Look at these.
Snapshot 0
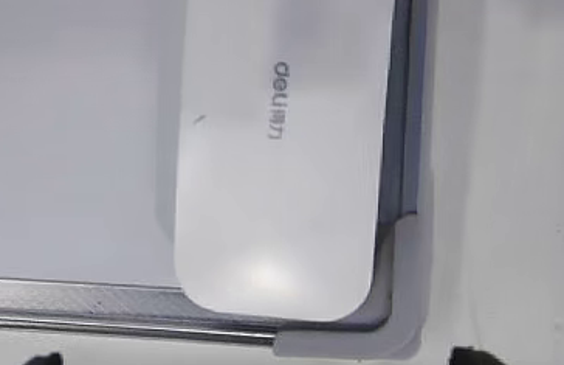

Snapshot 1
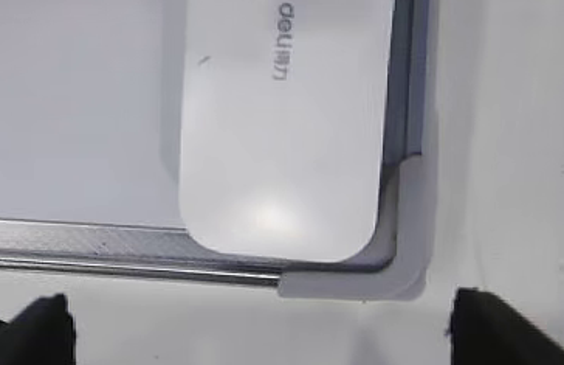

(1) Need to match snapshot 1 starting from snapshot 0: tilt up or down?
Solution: down
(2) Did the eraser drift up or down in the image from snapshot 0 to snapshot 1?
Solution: up
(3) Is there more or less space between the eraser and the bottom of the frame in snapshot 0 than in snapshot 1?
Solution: less
